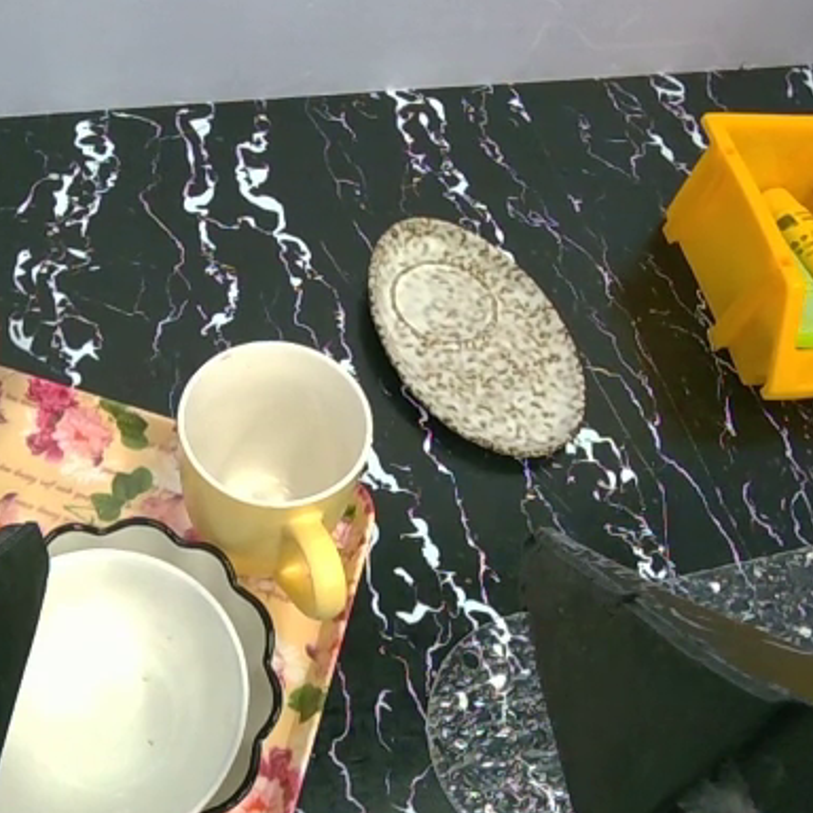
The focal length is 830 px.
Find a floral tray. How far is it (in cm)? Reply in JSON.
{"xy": [64, 466], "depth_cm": 43.4}
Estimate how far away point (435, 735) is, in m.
0.382
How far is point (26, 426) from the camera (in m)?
0.446
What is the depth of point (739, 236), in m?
0.490
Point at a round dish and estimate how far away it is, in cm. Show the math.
Location: (477, 333)
Edge pixels: (383, 233), (564, 446)
Size in the image = sqrt((564 - 383)**2 + (446 - 233)**2) = 280 px
Physical size ~ 17.2 cm
Distance = focal length * physical size / size in the image = 830 * 17.2 / 280 = 51.0 cm
